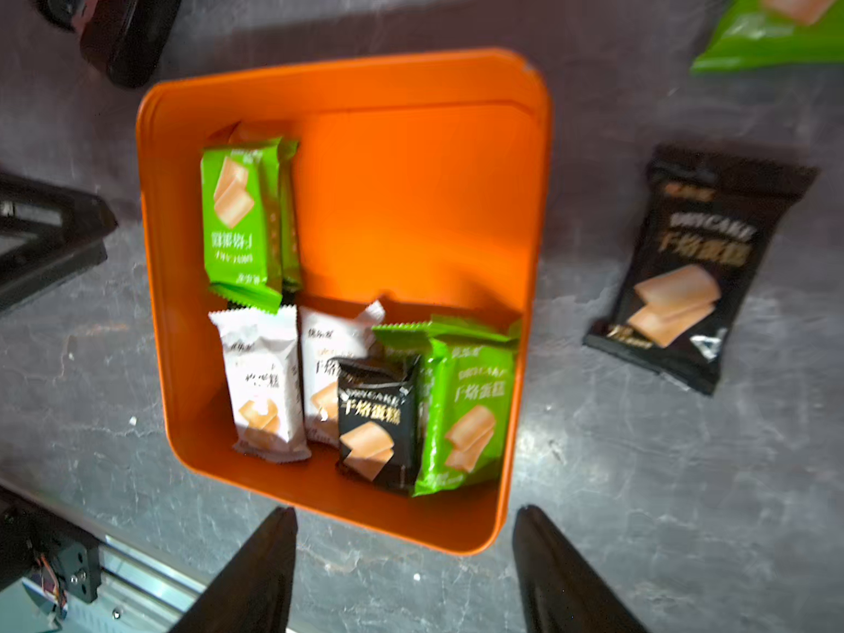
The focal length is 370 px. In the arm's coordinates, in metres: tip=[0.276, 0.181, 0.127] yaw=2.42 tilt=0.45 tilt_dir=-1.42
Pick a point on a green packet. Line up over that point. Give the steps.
Green packet: at (467, 375)
Where the gripper would land: (465, 407)
Error right in the image ≈ 0.000 m
Error up in the image ≈ 0.013 m
Image right, in the arm's axes = (cos(yaw), sin(yaw)) = (cos(2.42), sin(2.42)) = (-0.751, 0.661)
Image up, in the arm's axes = (-sin(yaw), cos(yaw)) = (-0.661, -0.751)
Move = error right × image right + error up × image up = 0.000 × (-0.751, 0.661) + 0.013 × (-0.661, -0.751) = (-0.009, -0.010) m
Target = tip + move = (0.276, 0.181) + (-0.009, -0.010) = (0.267, 0.171) m
Distance to move = √((-0.009)² + (-0.010)²) = 0.013 m
Lined up before moving (within 0.02 m)? 0.013 < 0.02, so yes
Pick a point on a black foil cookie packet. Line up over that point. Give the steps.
Black foil cookie packet: at (722, 199)
Where the gripper would land: (465, 407)
Error right in the image ≈ 0.094 m
Error up in the image ≈ 0.085 m
Image right, in the arm's axes = (cos(yaw), sin(yaw)) = (cos(2.42), sin(2.42)) = (-0.751, 0.661)
Image up, in the arm's axes = (-sin(yaw), cos(yaw)) = (-0.661, -0.751)
Move = error right × image right + error up × image up = 0.094 × (-0.751, 0.661) + 0.085 × (-0.661, -0.751) = (-0.127, -0.002) m
Target = tip + move = (0.276, 0.181) + (-0.127, -0.002) = (0.149, 0.179) m
Distance to move = √((-0.127)² + (-0.002)²) = 0.127 m
Lined up before moving (within 0.02 m)? 0.127 ≥ 0.02, so no
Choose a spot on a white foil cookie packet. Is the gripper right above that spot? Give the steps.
White foil cookie packet: at (259, 336)
Where the gripper would land: (465, 407)
Error right in the image ≈ -0.120 m
Error up in the image ≈ 0.021 m
Image right, in the arm's axes = (cos(yaw), sin(yaw)) = (cos(2.42), sin(2.42)) = (-0.751, 0.661)
Image up, in the arm's axes = (-sin(yaw), cos(yaw)) = (-0.661, -0.751)
Move = error right × image right + error up × image up = -0.120 × (-0.751, 0.661) + 0.021 × (-0.661, -0.751) = (0.076, -0.095) m
Target = tip + move = (0.276, 0.181) + (0.076, -0.095) = (0.352, 0.086) m
Distance to move = √(0.076² + (-0.095)²) = 0.122 m
Lined up (within 0.02 m)? 0.122 ≥ 0.02, so no
